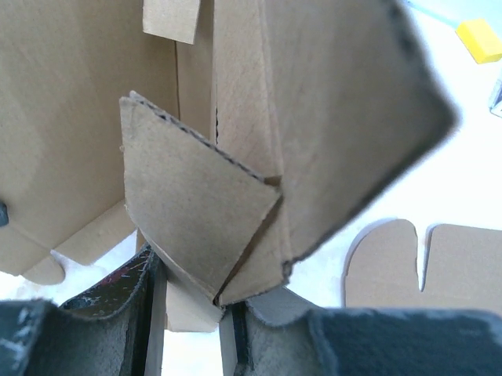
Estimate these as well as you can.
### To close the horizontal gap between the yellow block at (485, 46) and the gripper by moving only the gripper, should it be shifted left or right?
right

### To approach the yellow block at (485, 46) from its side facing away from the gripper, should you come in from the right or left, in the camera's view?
right

